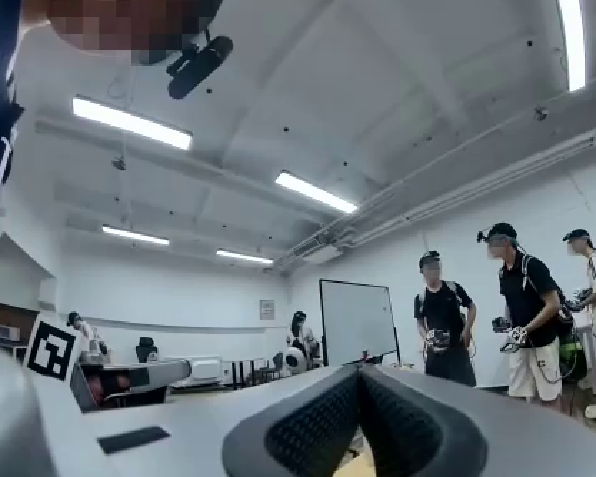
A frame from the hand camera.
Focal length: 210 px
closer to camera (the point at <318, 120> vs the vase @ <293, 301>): Not in this picture
whiteboard pixel: <358, 322>
